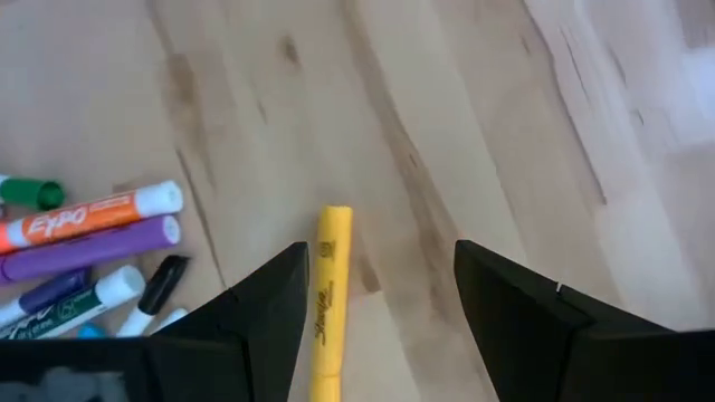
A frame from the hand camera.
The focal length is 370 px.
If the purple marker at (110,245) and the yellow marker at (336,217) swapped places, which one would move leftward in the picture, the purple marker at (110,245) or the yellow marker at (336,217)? the yellow marker
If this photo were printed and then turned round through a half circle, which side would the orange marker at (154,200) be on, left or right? right
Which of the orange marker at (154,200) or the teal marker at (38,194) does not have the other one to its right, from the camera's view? the orange marker
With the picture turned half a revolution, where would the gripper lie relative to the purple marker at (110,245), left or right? left
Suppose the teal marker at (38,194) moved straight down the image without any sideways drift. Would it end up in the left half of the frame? yes
